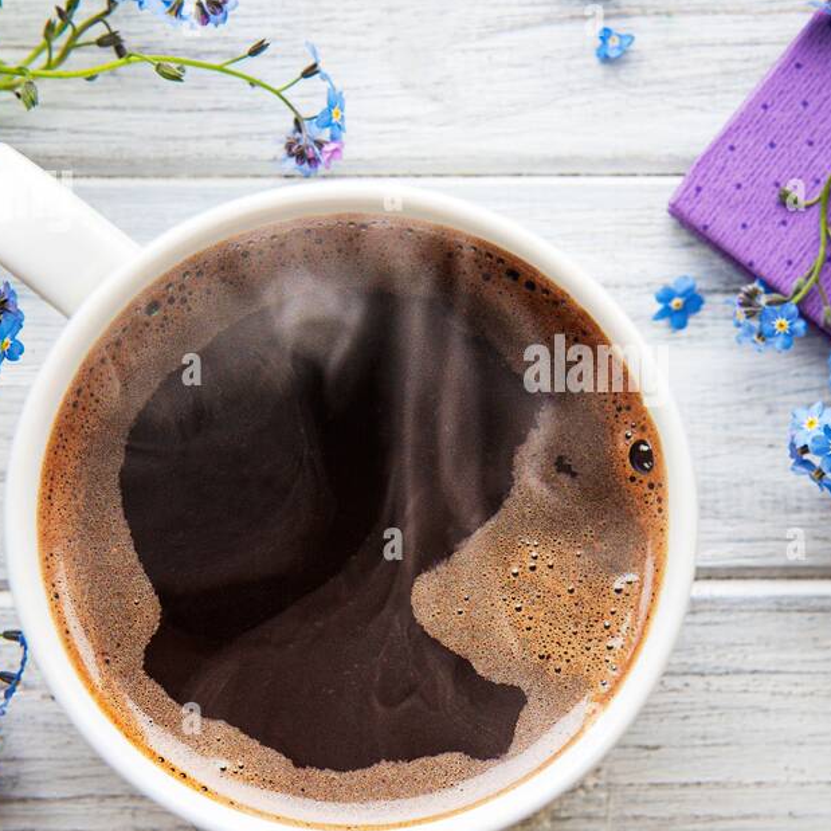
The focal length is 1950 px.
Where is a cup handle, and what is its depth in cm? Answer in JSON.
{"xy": [35, 226], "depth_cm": 24.8}
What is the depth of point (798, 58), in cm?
29.6
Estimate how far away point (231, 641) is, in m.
0.261
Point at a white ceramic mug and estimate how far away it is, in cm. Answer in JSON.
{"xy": [105, 291], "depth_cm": 24.7}
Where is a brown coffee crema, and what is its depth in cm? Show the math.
Pixel: (353, 520)
Edge pixels: (39, 540), (663, 498)
Span in pixels = sqrt((663 - 39)^2 + (540 - 498)^2) = 625 px
Physical span ≈ 8.4 cm
Distance from the camera = focal length * physical span / span in pixels = 1950 * 8.4 / 625 = 26.2 cm
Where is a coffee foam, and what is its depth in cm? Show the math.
Pixel: (469, 603)
Edge pixels: (50, 451), (653, 592)
Span in pixels = sqrt((653 - 50)^2 + (592 - 451)^2) = 619 px
Physical span ≈ 8.3 cm
Distance from the camera = focal length * physical span / span in pixels = 1950 * 8.3 / 619 = 26.1 cm
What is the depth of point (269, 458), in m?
0.259
